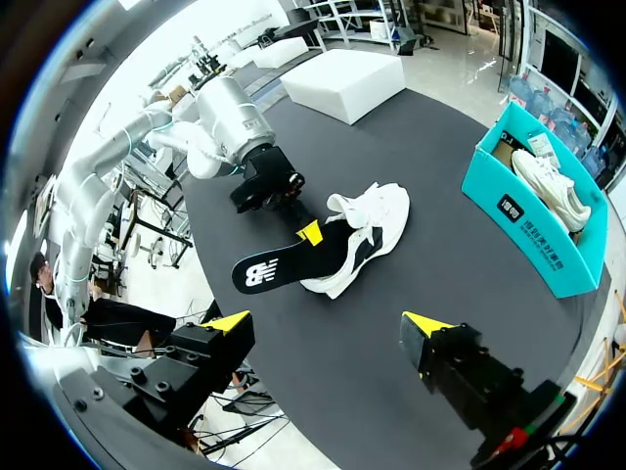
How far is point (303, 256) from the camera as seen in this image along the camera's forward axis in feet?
1.105

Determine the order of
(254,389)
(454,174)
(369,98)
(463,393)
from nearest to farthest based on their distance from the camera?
(463,393), (454,174), (369,98), (254,389)

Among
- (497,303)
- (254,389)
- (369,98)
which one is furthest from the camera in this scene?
(254,389)

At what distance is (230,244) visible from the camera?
0.581 metres

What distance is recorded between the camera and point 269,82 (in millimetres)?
974

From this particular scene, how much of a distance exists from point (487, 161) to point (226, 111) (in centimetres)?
47.3

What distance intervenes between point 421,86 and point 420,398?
8.651ft

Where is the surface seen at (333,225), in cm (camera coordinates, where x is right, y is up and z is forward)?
(1.0, 2.8, 37.2)

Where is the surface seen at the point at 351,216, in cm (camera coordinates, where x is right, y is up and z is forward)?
(3.7, 3.7, 31.3)

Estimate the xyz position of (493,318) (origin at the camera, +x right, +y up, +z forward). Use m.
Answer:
(0.348, -0.163, 0.303)

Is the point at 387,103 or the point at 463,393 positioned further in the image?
the point at 387,103

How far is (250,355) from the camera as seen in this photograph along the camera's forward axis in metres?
0.444

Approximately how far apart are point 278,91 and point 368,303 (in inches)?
42.26

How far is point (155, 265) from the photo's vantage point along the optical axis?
2.008m

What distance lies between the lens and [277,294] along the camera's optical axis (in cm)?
47.8

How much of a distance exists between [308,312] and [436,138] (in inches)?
22.73

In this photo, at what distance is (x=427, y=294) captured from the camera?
1.222 ft

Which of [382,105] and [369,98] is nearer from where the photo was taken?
[369,98]

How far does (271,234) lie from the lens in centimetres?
53.9

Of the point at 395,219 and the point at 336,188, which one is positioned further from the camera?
the point at 336,188

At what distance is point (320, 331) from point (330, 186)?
1.180ft

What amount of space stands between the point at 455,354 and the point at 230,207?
2.326ft

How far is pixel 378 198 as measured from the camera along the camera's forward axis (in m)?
0.389
